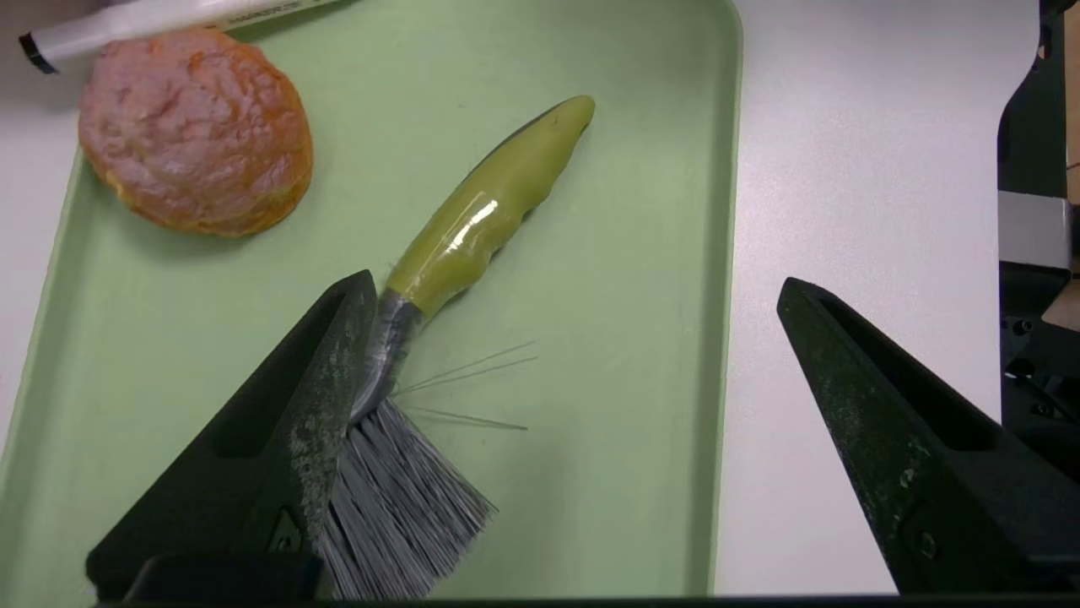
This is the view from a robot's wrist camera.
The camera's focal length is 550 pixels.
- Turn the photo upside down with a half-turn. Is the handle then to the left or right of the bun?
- left
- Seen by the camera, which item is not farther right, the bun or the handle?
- the bun
